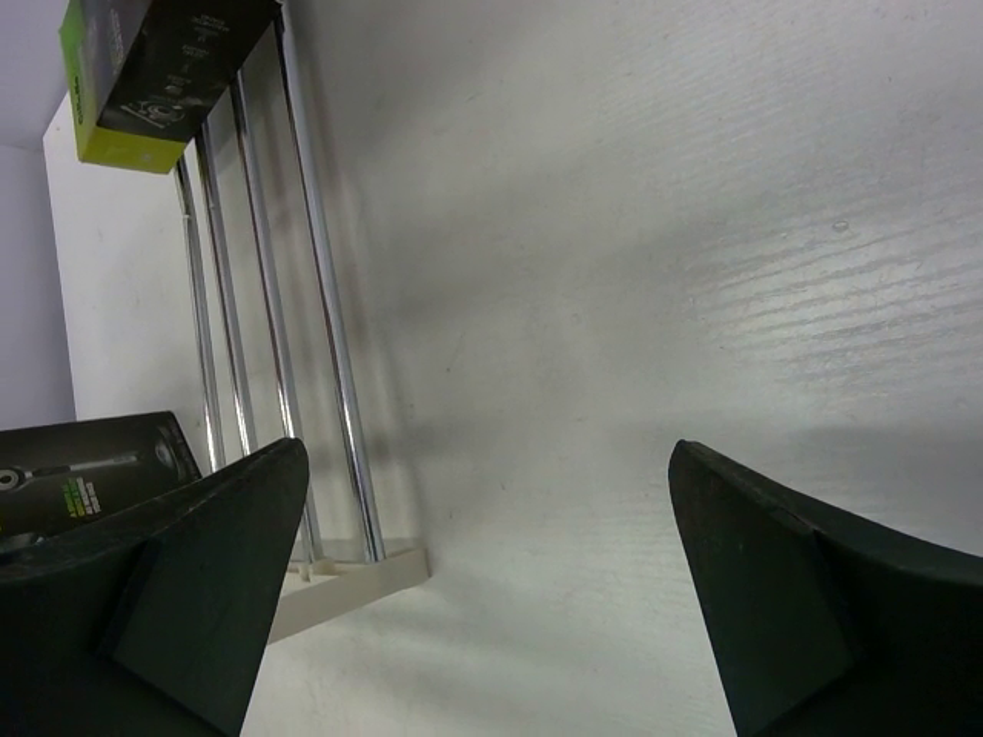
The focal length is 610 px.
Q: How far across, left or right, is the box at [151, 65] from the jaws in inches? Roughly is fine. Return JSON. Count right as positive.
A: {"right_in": -7}
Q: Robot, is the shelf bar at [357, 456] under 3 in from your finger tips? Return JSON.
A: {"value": false}
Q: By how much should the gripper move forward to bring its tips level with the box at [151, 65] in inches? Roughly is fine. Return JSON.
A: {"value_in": 10}
